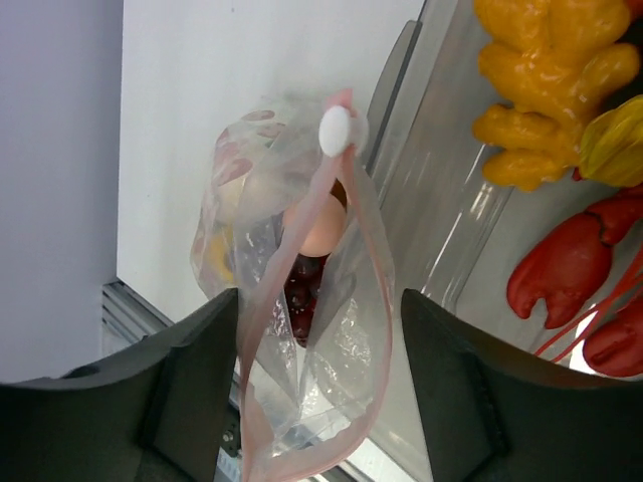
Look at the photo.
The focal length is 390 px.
Q: Work out how far pixel (440, 434) is from the camera's viewpoint.
A: Estimated at 101 mm.
Q: Report the depth value at the red lobster seen at (568, 267).
A: The depth is 237 mm.
Q: What distance separates pixel (461, 173) from the camera?
A: Close to 296 mm.
Q: the depth at pixel (572, 82)?
A: Depth: 195 mm.
Q: I want to know how far pixel (426, 185) is from the camera.
A: Roughly 316 mm.
